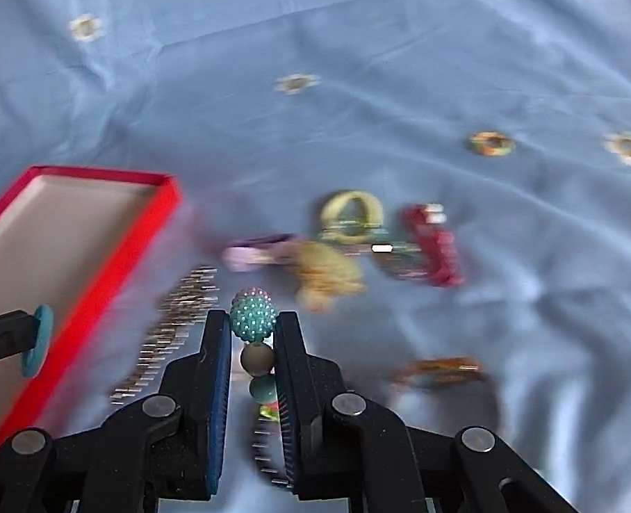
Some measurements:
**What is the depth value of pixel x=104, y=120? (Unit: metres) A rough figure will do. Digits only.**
0.50

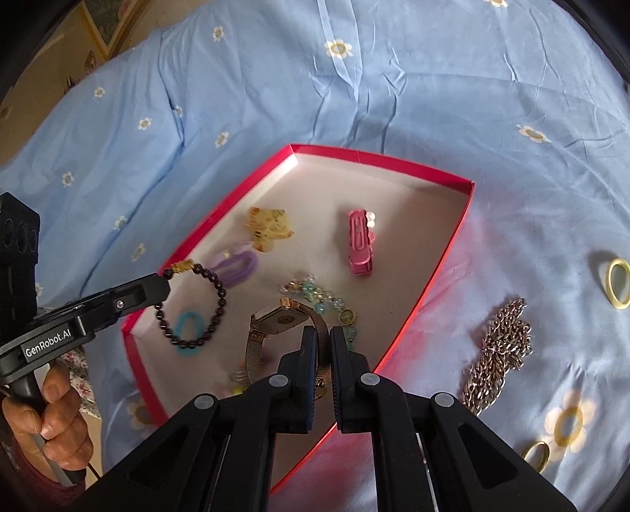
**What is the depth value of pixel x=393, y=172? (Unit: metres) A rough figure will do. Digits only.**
0.20

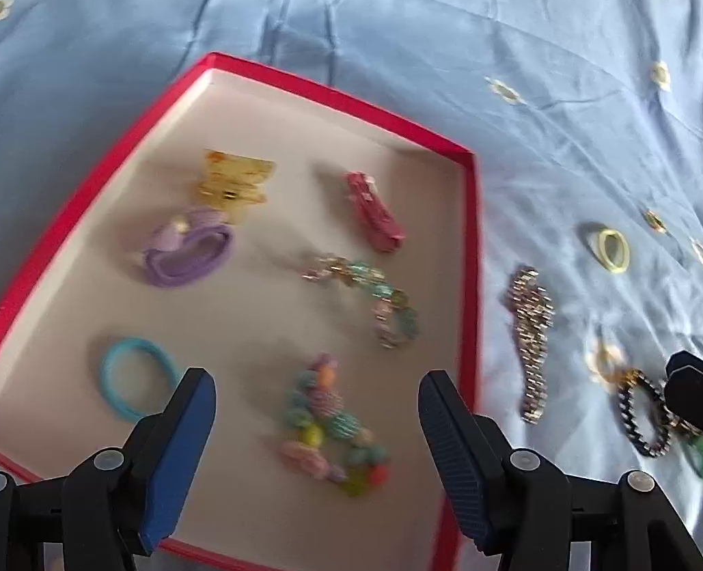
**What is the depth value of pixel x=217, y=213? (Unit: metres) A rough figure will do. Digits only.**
0.21

